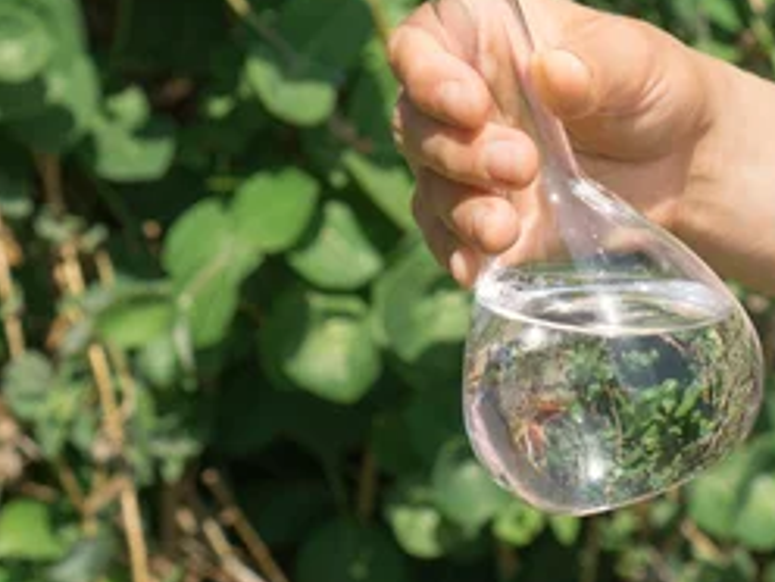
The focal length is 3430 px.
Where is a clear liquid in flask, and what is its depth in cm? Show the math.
Pixel: (604, 383)
Edges: (464, 392), (760, 377)
Size in the image = sqrt((760 - 464)^2 + (392 - 377)^2) = 296 px
Physical size ≈ 8.0 cm
Distance = focal length * physical size / size in the image = 3430 * 8.0 / 296 = 92.7 cm
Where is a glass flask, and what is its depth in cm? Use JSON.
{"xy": [582, 264], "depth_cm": 94.0}
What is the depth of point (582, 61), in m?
0.962
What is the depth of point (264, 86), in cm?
144.2
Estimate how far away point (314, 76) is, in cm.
144.4
